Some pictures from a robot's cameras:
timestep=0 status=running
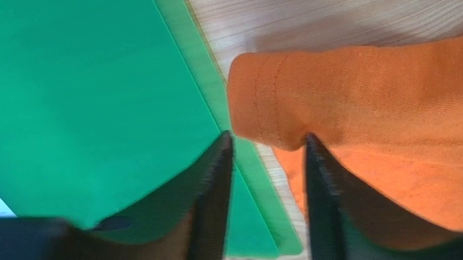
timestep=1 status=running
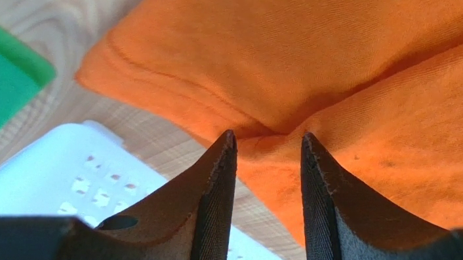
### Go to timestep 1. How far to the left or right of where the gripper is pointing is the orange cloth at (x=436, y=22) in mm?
right 48 mm

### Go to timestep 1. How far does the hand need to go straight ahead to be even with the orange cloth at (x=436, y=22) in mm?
10 mm

